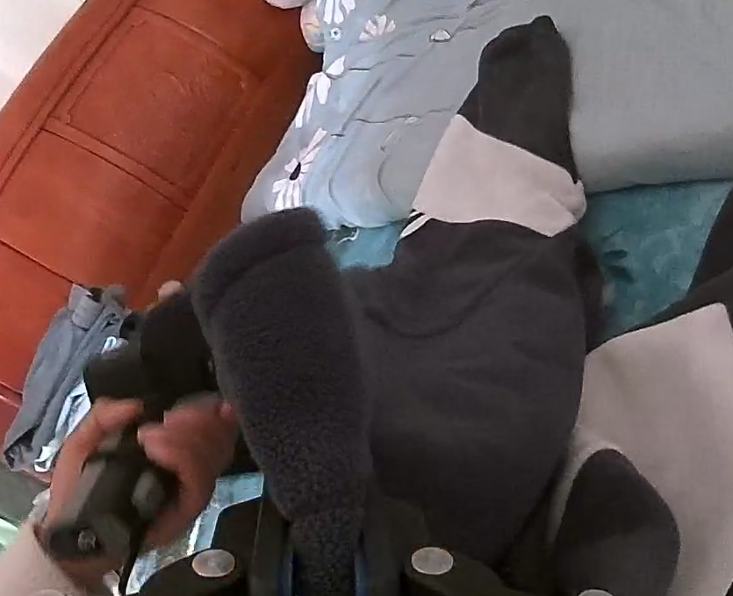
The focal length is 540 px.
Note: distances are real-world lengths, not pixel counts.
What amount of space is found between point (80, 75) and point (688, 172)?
1.205 m

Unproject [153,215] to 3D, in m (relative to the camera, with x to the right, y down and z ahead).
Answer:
(-0.469, -0.186, 1.119)

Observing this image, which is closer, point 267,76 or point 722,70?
point 722,70

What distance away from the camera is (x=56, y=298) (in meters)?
1.004

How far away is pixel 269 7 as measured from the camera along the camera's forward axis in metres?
1.252

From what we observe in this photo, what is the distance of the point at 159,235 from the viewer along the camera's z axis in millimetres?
1127

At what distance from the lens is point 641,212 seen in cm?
39.0

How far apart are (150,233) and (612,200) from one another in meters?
0.977

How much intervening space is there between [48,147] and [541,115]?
1.033 metres

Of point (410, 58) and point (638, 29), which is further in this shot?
point (410, 58)

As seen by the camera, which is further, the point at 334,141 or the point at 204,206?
the point at 204,206

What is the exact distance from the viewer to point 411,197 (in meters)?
0.614

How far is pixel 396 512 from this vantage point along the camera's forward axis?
90 mm

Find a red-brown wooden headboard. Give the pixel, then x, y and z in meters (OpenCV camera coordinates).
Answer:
(104, 173), at (-0.569, -0.280, 1.061)

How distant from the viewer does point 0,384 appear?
0.941m

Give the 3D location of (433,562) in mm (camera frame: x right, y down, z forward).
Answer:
(11, 41, 76)

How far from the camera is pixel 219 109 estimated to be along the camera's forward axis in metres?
1.198

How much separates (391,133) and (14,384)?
0.911 metres
